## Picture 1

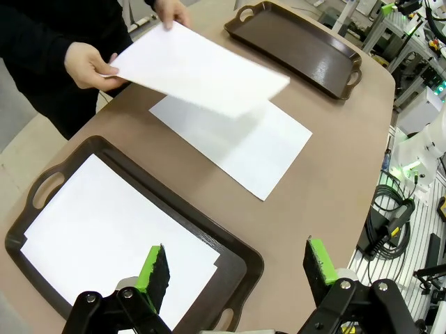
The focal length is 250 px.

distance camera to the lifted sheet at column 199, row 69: 386mm
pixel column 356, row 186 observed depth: 524mm
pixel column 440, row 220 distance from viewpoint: 757mm
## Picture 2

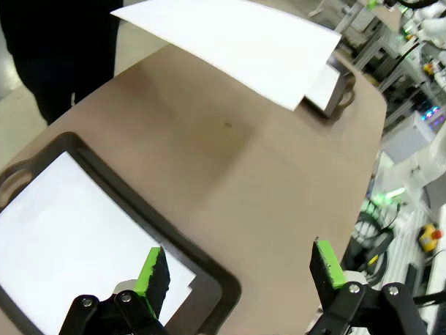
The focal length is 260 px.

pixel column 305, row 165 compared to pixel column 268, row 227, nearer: pixel column 268, row 227
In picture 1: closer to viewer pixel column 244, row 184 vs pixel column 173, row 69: pixel column 173, row 69
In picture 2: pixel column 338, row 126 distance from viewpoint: 662mm
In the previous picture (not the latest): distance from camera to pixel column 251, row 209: 455mm
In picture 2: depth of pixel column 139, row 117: 475mm
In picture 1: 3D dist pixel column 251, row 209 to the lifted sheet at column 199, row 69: 262mm
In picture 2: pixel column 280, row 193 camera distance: 508mm
